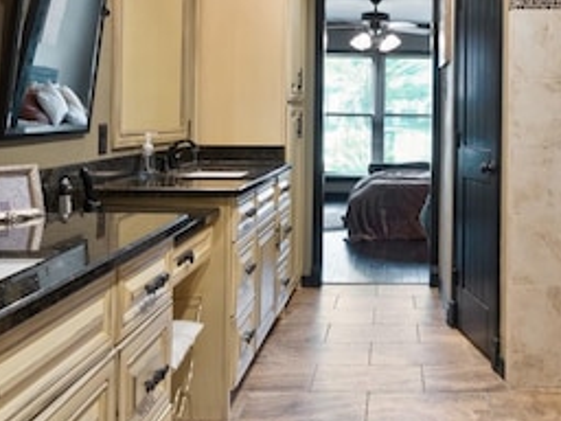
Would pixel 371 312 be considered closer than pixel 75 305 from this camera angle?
No

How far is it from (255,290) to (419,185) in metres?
3.62

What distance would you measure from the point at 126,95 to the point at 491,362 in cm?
211

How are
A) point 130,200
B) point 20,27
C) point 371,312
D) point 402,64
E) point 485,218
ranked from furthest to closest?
point 402,64 → point 371,312 → point 485,218 → point 130,200 → point 20,27

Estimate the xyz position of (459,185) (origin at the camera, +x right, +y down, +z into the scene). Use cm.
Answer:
(102, -14, 411)

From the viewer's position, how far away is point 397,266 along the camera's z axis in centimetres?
582

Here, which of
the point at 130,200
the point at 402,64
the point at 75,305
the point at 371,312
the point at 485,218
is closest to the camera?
the point at 75,305

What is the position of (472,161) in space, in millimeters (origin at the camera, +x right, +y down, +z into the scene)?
(1020, -258, 3802)

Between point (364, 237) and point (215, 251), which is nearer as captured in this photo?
point (215, 251)

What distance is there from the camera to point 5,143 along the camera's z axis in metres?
2.41

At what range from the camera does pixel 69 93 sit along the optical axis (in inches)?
109

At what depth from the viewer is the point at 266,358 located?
3.79 meters

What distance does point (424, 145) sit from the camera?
9.67m

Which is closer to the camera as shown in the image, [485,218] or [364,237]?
[485,218]

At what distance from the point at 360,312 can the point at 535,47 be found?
2.08 metres

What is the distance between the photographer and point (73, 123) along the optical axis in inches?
111

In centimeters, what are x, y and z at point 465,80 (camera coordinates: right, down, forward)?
(102, -72, 389)

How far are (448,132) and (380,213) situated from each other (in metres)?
2.43

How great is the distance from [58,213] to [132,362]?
2.44 ft

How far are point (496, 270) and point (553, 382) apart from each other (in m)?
0.56

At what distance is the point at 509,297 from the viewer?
3307 mm

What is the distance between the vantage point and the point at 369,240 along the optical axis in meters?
6.96

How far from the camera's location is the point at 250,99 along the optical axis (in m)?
4.39
